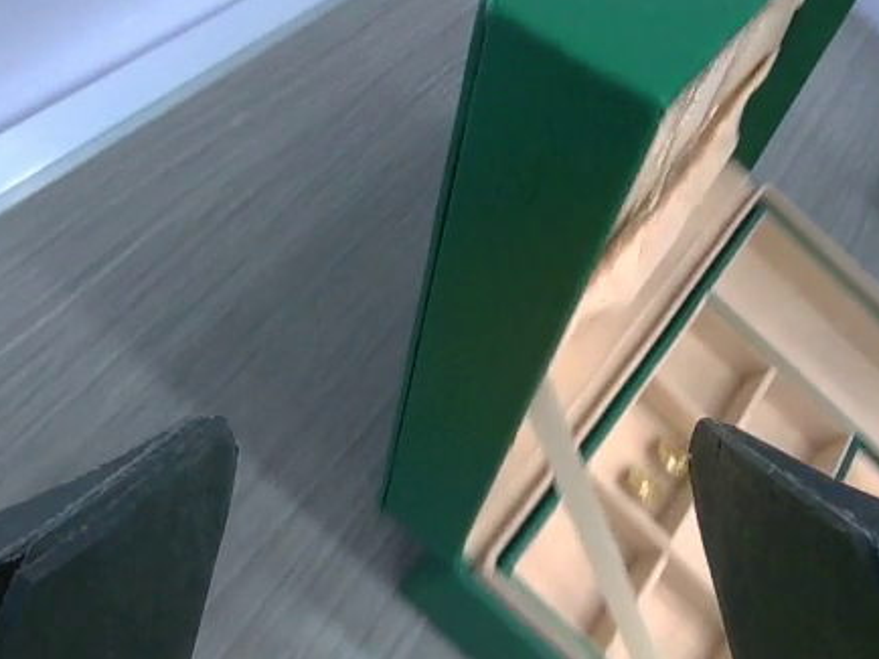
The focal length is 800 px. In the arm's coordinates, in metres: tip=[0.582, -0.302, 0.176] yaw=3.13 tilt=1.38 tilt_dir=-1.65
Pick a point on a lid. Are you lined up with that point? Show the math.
Lid: pixel (594, 39)
Where the gripper would land if lowered vertically: (318, 585)
Error right in the picture ~ -0.003 m
Error up in the picture ~ 0.033 m
Picture right, in the arm's axes = (cos(yaw), sin(yaw)) = (cos(3.13), sin(3.13)) = (-1.000, 0.012)
Picture up, in the arm's axes = (-sin(yaw), cos(yaw)) = (-0.012, -1.000)
Move = error right * picture right + error up * picture up = -0.003 * (-1.000, 0.012) + 0.033 * (-0.012, -1.000) = (0.003, -0.033) m
Target = tip + move = (0.582, -0.302) + (0.003, -0.033) = (0.585, -0.335) m
Distance to move = sqrt(0.003**2 + (-0.033)**2) = 0.033 m
Lined up (within 0.02 m)? 0.033 >= 0.02, so no
